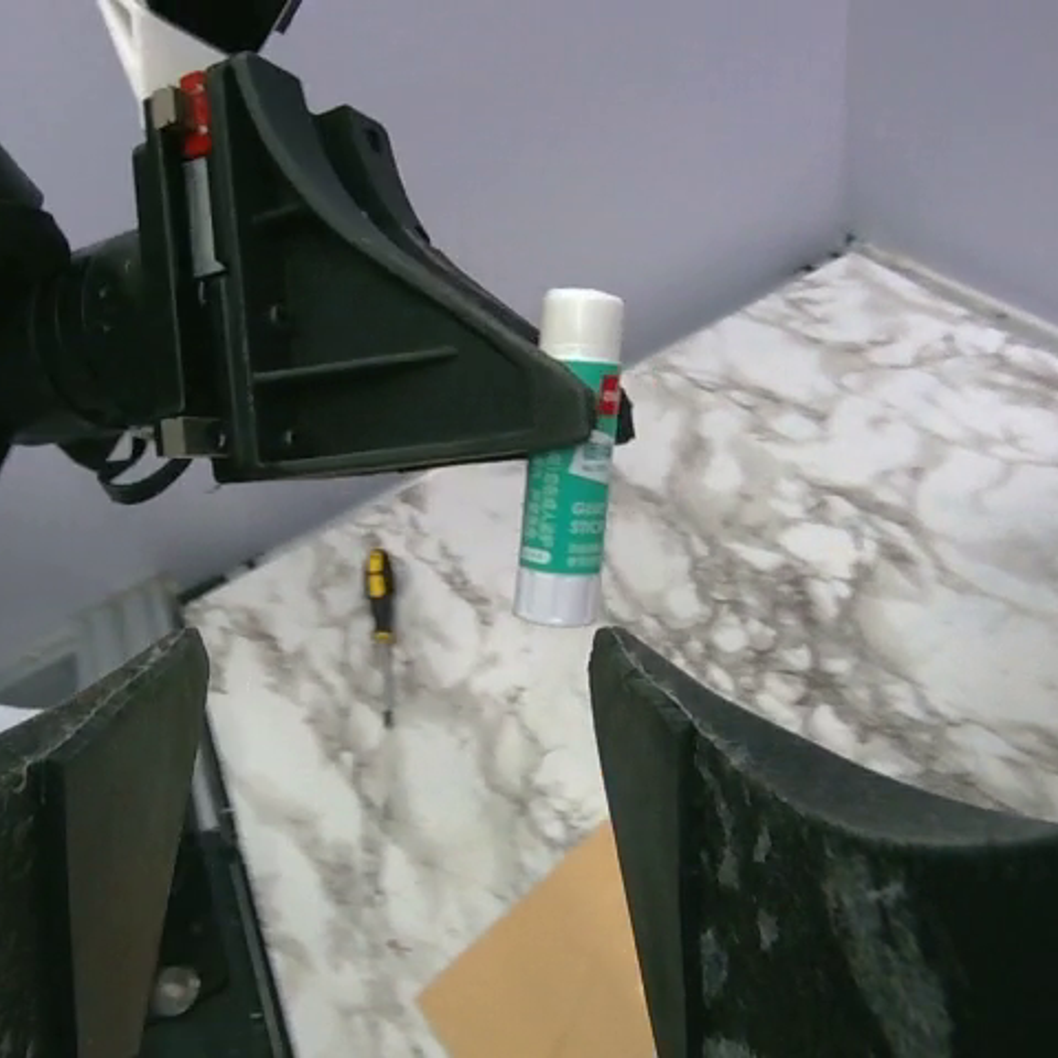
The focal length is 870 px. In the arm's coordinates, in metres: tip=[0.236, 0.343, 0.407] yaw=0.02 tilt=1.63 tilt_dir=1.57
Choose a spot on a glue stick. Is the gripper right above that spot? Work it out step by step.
Glue stick: at (583, 320)
Where the gripper would land: below the image
Error right in the image ≈ 0.043 m
Error up in the image ≈ 0.071 m
Image right, in the arm's axes = (cos(yaw), sin(yaw)) = (cos(0.02), sin(0.02)) = (1.000, 0.020)
Image up, in the arm's axes = (-sin(yaw), cos(yaw)) = (-0.020, 1.000)
Move = error right * image right + error up * image up = 0.043 * (1.000, 0.020) + 0.071 * (-0.020, 1.000) = (0.042, 0.072) m
Goal = tip + move = (0.236, 0.343) + (0.042, 0.072) = (0.278, 0.415) m
Distance to move = sqrt(0.042^2 + 0.072^2) = 0.083 m
Lined up (within 0.02 m)? 0.083 >= 0.02, so no
